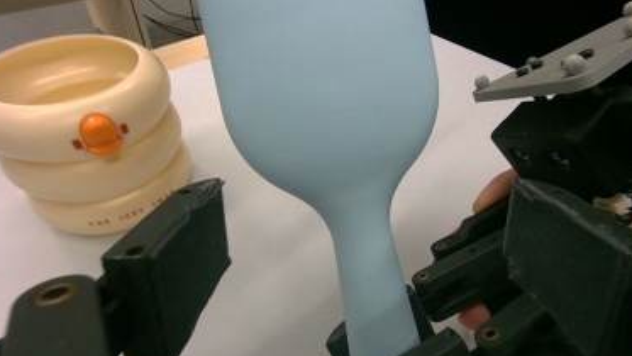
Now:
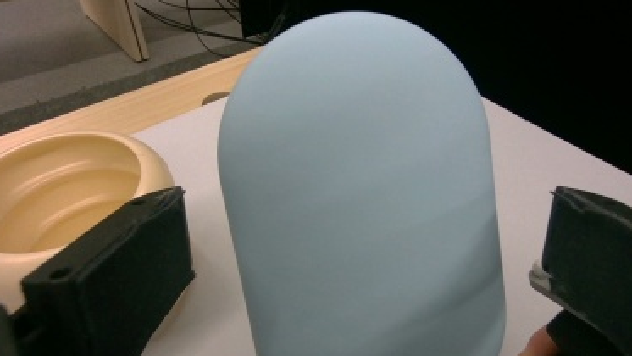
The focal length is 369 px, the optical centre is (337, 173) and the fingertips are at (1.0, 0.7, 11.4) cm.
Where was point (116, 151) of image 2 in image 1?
[120, 60]
